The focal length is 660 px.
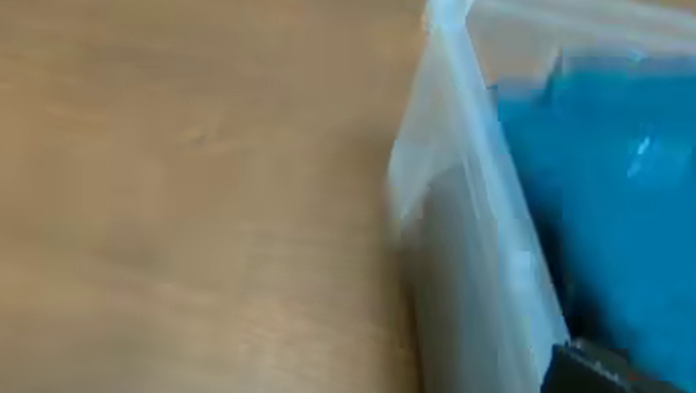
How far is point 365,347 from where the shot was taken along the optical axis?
36.0 centimetres

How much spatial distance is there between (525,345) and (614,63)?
0.786ft

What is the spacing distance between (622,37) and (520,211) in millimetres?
231

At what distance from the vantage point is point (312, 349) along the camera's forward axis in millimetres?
349

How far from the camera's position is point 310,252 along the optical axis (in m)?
0.40

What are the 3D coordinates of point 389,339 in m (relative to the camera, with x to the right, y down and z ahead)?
(0.020, 0.076, 0.370)

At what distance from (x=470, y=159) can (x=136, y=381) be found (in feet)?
0.60

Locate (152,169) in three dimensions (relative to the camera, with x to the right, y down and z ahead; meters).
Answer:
(-0.123, -0.017, 0.402)

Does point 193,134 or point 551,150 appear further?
point 193,134

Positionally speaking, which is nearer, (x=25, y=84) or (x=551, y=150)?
(x=551, y=150)

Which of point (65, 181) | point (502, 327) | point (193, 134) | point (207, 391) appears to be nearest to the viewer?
point (502, 327)

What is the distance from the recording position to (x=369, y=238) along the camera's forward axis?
0.42 m

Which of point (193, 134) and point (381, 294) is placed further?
point (193, 134)

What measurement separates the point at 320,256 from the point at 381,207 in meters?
0.07

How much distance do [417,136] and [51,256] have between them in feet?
0.74

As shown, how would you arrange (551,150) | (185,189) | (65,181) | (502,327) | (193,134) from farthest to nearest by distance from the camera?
(193,134) → (185,189) → (65,181) → (551,150) → (502,327)

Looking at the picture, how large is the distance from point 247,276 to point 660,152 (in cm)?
22.5

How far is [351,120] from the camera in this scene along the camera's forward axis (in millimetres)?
498

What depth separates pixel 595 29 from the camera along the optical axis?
42.9 cm

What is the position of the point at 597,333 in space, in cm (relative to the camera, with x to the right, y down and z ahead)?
(9.6, 5.3, 28.3)

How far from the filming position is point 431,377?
345 millimetres

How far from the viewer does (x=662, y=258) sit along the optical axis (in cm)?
29.7

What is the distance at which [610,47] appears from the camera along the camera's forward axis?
0.44 meters
